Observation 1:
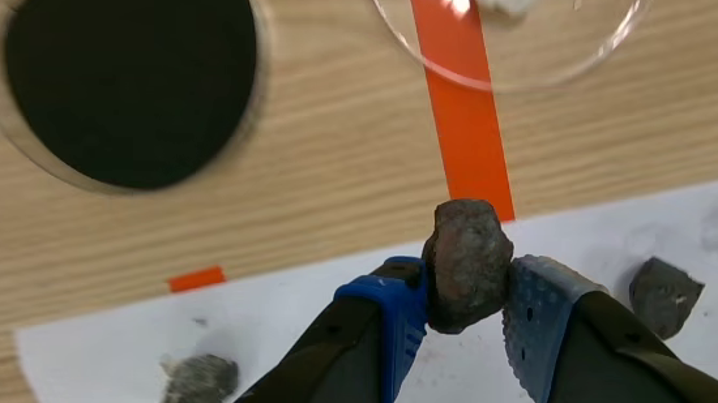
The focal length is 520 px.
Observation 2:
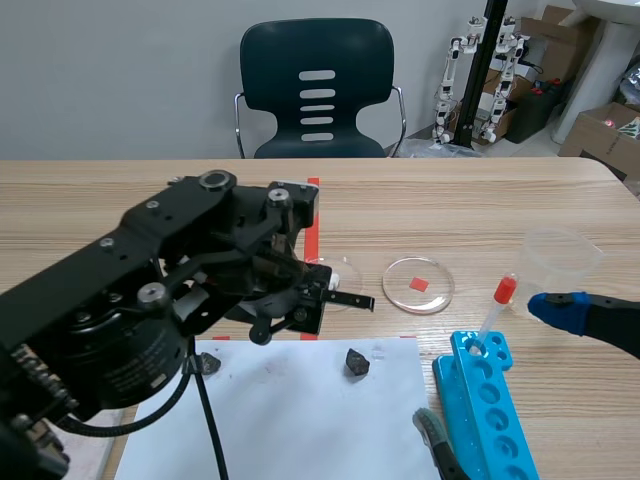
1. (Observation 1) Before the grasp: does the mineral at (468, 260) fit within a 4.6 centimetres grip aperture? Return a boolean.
true
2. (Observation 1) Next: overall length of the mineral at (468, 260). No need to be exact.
3 centimetres
